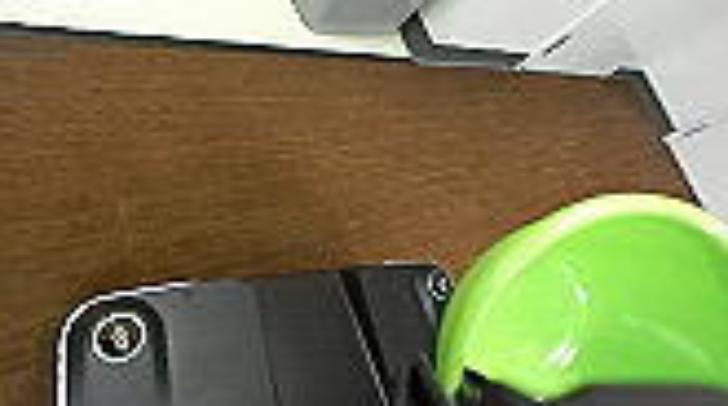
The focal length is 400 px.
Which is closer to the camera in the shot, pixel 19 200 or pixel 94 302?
pixel 94 302

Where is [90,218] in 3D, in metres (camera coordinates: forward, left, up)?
(0.764, 0.520, -0.029)

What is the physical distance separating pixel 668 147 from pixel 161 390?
8.090 feet

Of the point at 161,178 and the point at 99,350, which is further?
the point at 161,178

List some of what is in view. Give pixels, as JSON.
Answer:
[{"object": "green plastic bowl", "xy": [593, 297]}]

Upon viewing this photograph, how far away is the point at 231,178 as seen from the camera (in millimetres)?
907

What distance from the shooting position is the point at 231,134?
3.081 ft

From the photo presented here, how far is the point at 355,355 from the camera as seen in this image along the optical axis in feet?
2.179

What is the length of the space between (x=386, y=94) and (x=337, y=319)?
76.2 cm

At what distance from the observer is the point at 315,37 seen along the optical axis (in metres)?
1.134

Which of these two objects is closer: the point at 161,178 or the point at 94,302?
the point at 94,302

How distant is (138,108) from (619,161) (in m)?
1.908

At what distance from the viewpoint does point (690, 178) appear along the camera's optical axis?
2.016m

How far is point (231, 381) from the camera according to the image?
0.517 metres

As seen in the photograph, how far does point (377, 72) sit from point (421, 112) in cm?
18.6

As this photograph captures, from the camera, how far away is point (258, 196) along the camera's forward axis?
91.8 centimetres

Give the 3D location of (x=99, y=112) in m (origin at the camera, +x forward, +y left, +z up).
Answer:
(0.837, 0.552, 0.189)

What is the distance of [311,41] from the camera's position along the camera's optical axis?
44.28 inches
